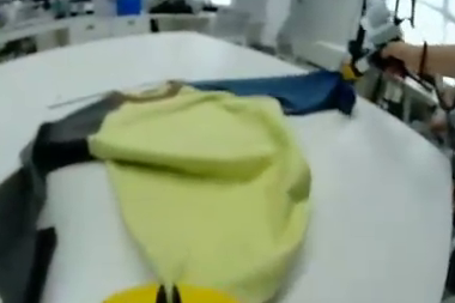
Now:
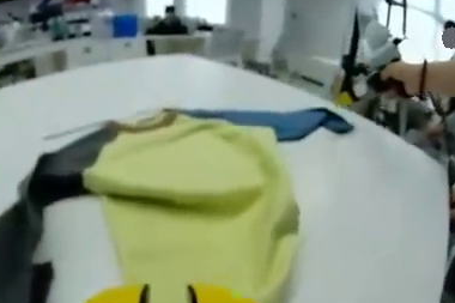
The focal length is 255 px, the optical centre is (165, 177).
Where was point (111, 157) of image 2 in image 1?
[116, 125]
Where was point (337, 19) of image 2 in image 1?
[344, 6]
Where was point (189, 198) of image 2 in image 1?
[198, 164]
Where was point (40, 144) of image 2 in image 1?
[42, 113]
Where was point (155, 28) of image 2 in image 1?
[158, 7]
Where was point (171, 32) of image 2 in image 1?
[175, 12]
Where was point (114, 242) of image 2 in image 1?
[120, 207]
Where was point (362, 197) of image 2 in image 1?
[368, 175]
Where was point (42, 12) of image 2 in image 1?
out of view
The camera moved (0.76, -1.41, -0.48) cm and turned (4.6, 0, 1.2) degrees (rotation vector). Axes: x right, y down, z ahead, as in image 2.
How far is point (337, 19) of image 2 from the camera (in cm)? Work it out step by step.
In image 1: (344, 6)
Lens distortion: too large to triangulate
Estimated depth ≈ 298.2 cm
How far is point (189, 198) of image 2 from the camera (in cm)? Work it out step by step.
In image 1: (198, 164)
Lens distortion: small
Corrected for the turn = (198, 164) rotated by (-4.6, 0, -1.2) degrees = (198, 184)
Parallax in y = 184 - 198 = -14 px
Pixels from centre = 184 - 177 = 7 px
Depth = (focal length * move down - pixels from centre * move ahead) / parallax = (255 * (-1.41) - 7 * (-0.48)) / (-14) = (-359.55 - (-3.36)) / (-14) = -356.19 / (-14) = 25.4 cm
